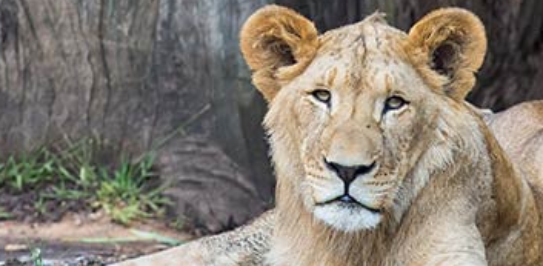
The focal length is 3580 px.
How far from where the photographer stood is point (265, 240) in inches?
448

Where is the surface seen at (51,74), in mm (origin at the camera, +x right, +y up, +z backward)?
(-889, 236, -14519)

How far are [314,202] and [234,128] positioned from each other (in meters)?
4.84

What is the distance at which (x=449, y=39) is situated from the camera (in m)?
10.1

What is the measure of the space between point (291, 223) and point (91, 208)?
4.22m

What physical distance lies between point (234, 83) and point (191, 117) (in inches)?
11.9

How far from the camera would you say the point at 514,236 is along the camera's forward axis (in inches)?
412

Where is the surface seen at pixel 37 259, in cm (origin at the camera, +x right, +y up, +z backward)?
(-64, -35, -984)

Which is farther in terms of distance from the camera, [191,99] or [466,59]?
[191,99]

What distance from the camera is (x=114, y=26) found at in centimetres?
1440

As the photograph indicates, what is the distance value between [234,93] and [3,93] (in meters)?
1.02

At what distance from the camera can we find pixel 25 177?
14645mm

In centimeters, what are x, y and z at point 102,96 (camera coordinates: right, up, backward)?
(-68, 15, -1450)

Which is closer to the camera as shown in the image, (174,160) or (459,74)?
(459,74)

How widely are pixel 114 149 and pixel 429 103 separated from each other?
4828mm

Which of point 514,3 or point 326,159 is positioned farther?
point 514,3

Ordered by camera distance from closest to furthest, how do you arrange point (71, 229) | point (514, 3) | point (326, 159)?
point (326, 159), point (71, 229), point (514, 3)

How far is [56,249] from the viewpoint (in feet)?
44.1

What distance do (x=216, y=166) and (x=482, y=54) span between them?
4435mm

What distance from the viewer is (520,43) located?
16913 millimetres

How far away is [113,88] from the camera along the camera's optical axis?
14.5 m

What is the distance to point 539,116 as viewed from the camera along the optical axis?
41.0 ft

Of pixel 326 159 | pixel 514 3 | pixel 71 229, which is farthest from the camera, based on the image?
pixel 514 3
